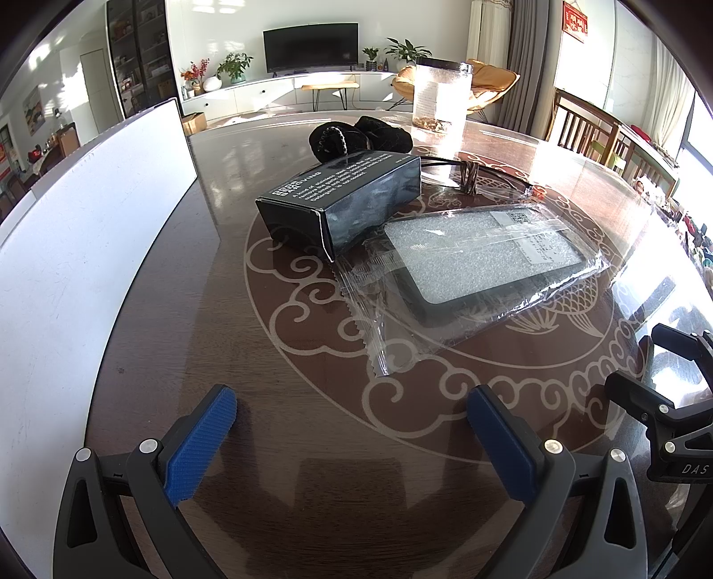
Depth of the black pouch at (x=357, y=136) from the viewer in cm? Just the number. 19.3
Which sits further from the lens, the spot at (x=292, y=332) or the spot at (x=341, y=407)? spot at (x=292, y=332)
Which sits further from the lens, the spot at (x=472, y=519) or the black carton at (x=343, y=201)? black carton at (x=343, y=201)
